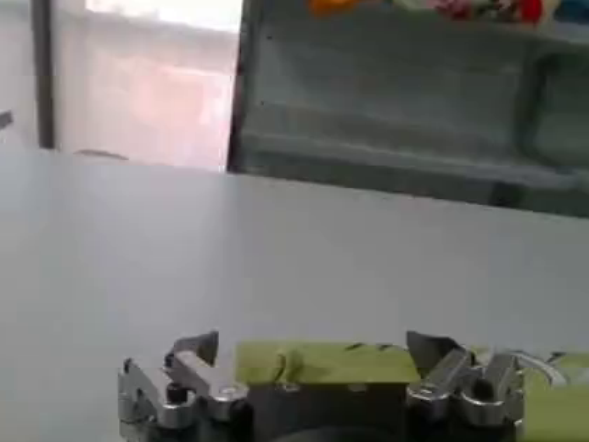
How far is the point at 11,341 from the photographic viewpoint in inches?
10.19

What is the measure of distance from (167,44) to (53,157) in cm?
113.6

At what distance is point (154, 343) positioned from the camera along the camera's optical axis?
27.9 cm

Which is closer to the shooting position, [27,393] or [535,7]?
[27,393]

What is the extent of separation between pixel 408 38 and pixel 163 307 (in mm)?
1330

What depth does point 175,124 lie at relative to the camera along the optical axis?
65.41 inches

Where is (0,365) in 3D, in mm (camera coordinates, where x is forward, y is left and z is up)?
(241, 156, -77)

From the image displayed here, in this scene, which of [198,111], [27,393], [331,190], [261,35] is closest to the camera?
[27,393]

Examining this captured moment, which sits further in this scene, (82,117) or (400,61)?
(82,117)

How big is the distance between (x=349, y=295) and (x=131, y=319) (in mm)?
167

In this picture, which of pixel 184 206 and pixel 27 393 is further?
pixel 184 206

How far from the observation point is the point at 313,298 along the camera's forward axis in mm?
356

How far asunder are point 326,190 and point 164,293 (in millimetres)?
330

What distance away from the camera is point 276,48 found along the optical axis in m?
1.402

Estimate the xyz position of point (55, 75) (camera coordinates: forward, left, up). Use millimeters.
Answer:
(1611, 840, 512)

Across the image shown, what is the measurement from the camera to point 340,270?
406 mm

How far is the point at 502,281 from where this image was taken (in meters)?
0.437

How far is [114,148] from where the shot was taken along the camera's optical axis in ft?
5.576

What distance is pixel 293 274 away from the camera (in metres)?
0.387

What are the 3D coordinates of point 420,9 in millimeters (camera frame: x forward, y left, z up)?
(1029, -277, 467)

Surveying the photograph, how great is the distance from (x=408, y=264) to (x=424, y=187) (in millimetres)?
1172

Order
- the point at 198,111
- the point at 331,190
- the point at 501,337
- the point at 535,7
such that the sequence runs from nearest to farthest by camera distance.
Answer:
the point at 501,337 < the point at 331,190 < the point at 535,7 < the point at 198,111

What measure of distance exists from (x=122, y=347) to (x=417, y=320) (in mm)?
210
